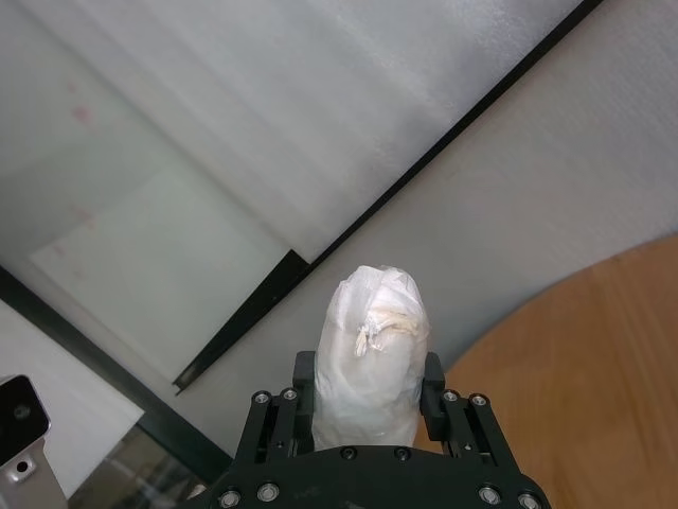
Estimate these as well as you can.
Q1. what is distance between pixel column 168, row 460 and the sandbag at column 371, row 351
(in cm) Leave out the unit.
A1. 241.2

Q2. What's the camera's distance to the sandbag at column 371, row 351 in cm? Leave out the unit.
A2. 13.6

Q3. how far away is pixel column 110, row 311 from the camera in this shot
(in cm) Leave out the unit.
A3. 158.2

